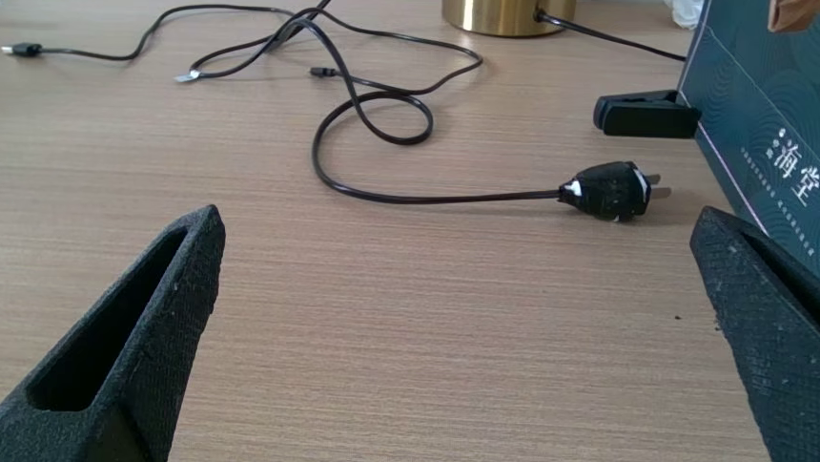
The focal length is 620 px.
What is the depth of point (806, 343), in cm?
8.6
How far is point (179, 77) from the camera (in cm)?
44.1
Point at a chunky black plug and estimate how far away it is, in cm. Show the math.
Position in the image: (609, 191)
Opposite edges: (614, 162), (614, 220)
Size in the image = 220 − 162 = 58 px
Real size ≈ 2.9 cm
Distance = focal length × real size / size in the image = 620 × 2.9 / 58 = 31.0 cm
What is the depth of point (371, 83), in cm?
43.0
